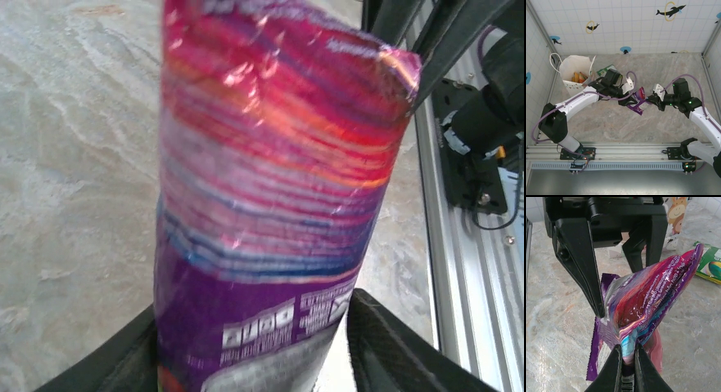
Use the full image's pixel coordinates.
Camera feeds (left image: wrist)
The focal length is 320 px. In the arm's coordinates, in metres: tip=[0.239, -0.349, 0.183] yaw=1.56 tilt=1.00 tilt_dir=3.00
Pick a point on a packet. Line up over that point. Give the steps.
Packet: pixel (270, 188)
Spot straight below the gripper: (265, 307)
Offset right in the image ~ -0.010 m
Offset up in the image ~ 0.010 m
Image right, in the arm's axes = (cos(yaw), sin(yaw)) = (cos(1.56), sin(1.56)) = (0.011, 1.000)
Image up, in the arm's axes = (-sin(yaw), cos(yaw)) = (-1.000, 0.011)
Move = offset right * image right + offset up * image up = -0.010 * (0.011, 1.000) + 0.010 * (-1.000, 0.011) = (-0.010, -0.010) m
New position = tip + move = (0.239, -0.349) + (-0.010, -0.010) = (0.229, -0.359) m
Distance to move = sqrt((-0.010)**2 + (-0.010)**2) = 0.014 m
Already lined up (within 0.02 m)? 0.014 < 0.02, so yes
